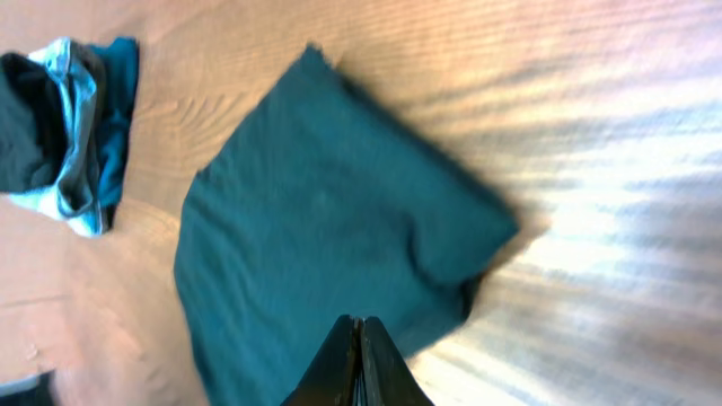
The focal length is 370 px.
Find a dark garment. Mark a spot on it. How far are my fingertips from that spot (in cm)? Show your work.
Where the fingertips would meet: pixel (357, 335), depth ≈ 9.5 cm
Dark garment: pixel (119, 55), depth ≈ 48.5 cm
Forward = object depth - fingertip depth = 48.5 - 9.5 = 39.0 cm
Right of the fingertips ≈ -32.0 cm
Down from the fingertips ≈ -23.0 cm
Total distance = √(forward² + right² + down²) = √(39.0² + (-32.0)² + (-23.0)²) = 55.4 cm
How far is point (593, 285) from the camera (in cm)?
12.8
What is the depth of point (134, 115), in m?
0.49
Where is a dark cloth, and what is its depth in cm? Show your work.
Location: (34, 141)
Edge pixels: (33, 62), (33, 188)
Span in the image = 188 - 62 = 126 px
Physical span ≈ 15.4 cm
Distance from the camera = focal length × physical span / span in the image = 370 × 15.4 / 126 = 45.2 cm
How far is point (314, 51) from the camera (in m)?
0.19
